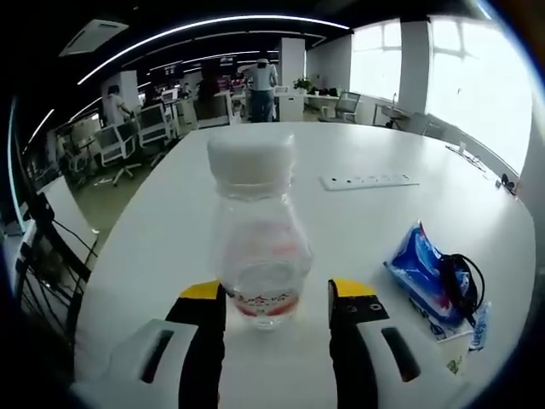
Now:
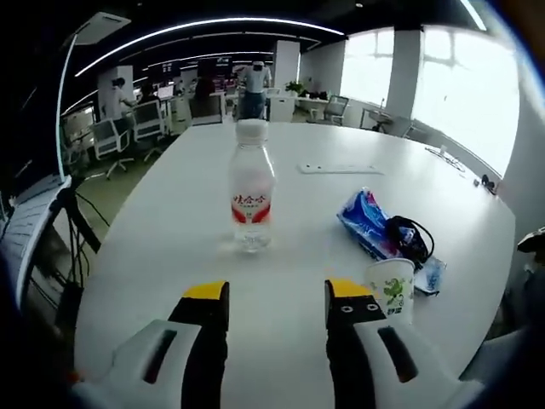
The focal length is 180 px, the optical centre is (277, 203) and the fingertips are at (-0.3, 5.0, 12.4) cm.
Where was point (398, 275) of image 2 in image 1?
[462, 351]
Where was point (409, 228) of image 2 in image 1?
[464, 272]
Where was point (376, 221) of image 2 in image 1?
[431, 267]
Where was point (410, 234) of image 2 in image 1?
[465, 281]
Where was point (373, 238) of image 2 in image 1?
[426, 290]
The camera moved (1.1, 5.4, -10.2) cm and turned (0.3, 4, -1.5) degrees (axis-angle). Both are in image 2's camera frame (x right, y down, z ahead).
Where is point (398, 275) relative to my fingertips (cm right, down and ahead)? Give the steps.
Match in image 1: (462, 351)
Lens distortion: too large to triangulate
Estimated depth ≈ 15.7 cm
Right of the camera ≈ 13.5 cm
Down from the camera ≈ 8.1 cm
From the fingertips = (right, down, depth) − fingertips = (13.5, 8.1, 15.7) − (-0.3, 5.0, 12.4) = (13.8, 3.1, 3.3) cm
If I closed now, would that point be between the fingertips? no
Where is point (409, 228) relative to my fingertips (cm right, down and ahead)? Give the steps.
Match in image 1: (464, 272)
Lens distortion: too large to triangulate
Estimated depth ≈ 24.2 cm
Right of the camera ≈ 22.2 cm
Down from the camera ≈ 4.2 cm
From the fingertips = (right, down, depth) − fingertips = (22.2, 4.2, 24.2) − (-0.3, 5.0, 12.4) = (22.5, -0.8, 11.8) cm
If I closed now, would that point be between the fingertips? no
